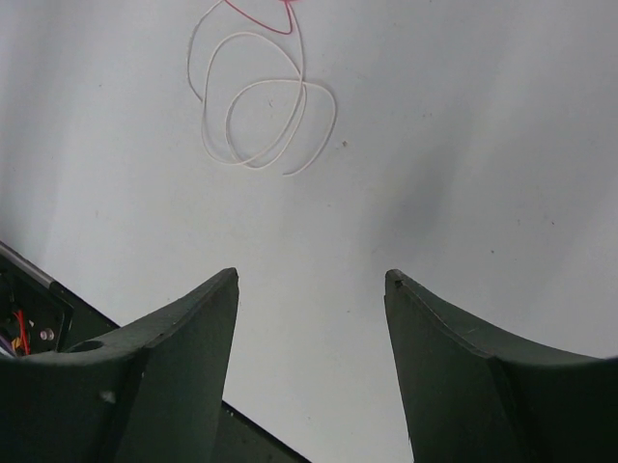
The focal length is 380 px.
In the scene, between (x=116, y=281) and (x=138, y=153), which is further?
(x=116, y=281)

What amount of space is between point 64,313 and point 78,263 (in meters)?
0.06

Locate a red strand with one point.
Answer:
(269, 29)

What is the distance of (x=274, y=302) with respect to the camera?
0.31m

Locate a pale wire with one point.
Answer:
(254, 163)

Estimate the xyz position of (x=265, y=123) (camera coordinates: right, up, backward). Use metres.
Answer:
(-0.038, 0.088, -0.300)

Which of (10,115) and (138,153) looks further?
(10,115)

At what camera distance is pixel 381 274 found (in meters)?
0.28

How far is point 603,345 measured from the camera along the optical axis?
226 mm

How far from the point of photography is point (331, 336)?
0.29m

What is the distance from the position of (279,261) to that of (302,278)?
0.02 metres

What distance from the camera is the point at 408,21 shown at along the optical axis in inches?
9.98

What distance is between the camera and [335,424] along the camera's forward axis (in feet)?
0.98

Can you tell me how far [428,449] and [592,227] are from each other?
0.20 meters

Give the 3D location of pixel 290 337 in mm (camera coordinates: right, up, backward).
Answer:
(-19, -84, -308)

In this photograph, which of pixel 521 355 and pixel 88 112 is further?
pixel 88 112

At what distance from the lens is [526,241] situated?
0.779 ft

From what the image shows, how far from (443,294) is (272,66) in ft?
0.70

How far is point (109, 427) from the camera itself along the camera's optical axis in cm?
6.0
